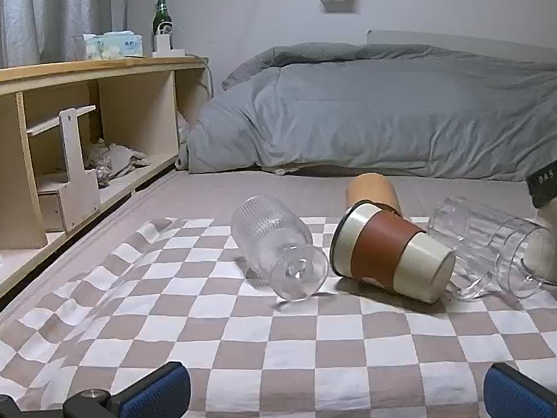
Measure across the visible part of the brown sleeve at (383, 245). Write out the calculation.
Physical span ≈ 6.9 cm
Opposite edges: (367, 279), (398, 215)
Span in pixels = √((398 − 367)² + (279 − 215)²) = 71 px
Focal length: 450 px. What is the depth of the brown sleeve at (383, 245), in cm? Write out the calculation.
Depth = focal length × physical span ÷ span in pixels = 450 × 6.9 ÷ 71 = 43.7 cm
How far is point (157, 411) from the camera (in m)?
0.115
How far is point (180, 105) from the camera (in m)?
1.458
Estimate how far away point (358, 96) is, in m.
1.164
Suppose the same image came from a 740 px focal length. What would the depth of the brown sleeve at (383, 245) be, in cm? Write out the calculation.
Depth = focal length × physical span ÷ span in pixels = 740 × 6.9 ÷ 71 = 71.9 cm
